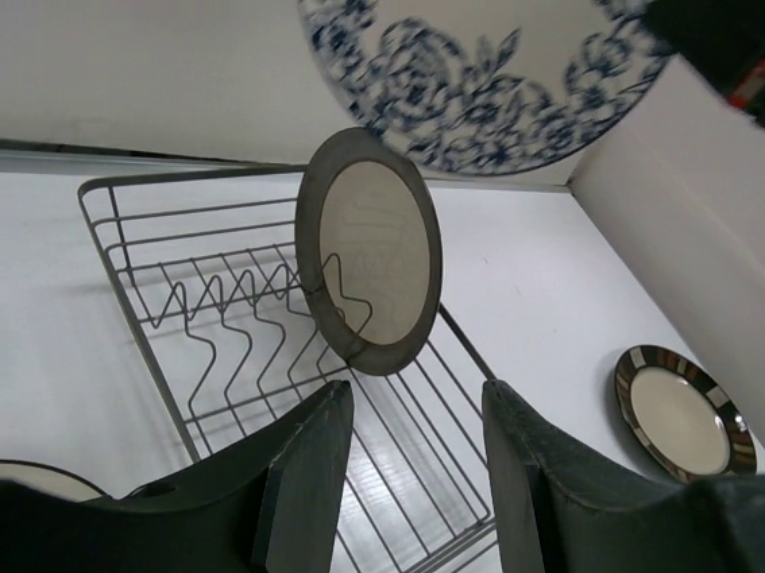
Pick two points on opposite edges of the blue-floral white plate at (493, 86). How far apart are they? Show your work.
Actual span ≈ 16.6 cm
Edges: (333, 88), (648, 88)
Apparent span = 648 - 333 = 315 px
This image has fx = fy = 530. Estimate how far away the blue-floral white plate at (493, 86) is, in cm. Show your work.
Distance from the camera = focal length * actual span / apparent span = 530 * 16.6 / 315 = 27.9 cm
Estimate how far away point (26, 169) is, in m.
0.53
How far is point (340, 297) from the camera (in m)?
0.52
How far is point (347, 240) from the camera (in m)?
0.49
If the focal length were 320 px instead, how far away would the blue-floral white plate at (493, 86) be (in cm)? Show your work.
Distance from the camera = focal length * actual span / apparent span = 320 * 16.6 / 315 = 16.9 cm
